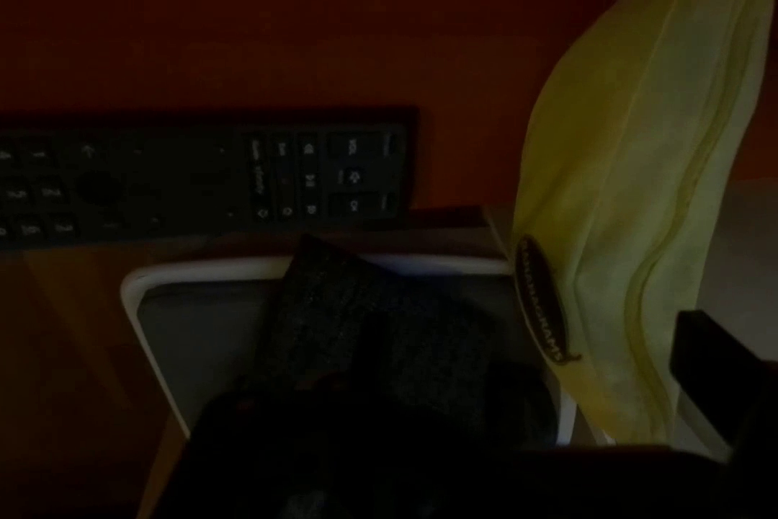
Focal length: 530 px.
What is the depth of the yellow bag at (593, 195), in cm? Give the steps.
Real size ≈ 7.0 cm
Edges: (520, 177), (714, 226)
Size in pixels = √((714 - 520)² + (226 - 177)²) = 200 px
Depth = focal length · real size / size in pixels = 530 · 7.0 / 200 = 18.6 cm
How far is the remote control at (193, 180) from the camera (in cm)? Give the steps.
Real size ≈ 4.2 cm
Edges: (190, 112), (196, 233)
Size in pixels = √((196 - 190)² + (233 - 112)²) = 121 px
Depth = focal length · real size / size in pixels = 530 · 4.2 / 121 = 18.4 cm
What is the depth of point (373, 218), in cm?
20.9
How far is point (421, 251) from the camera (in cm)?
50.4
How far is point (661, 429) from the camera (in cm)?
20.0
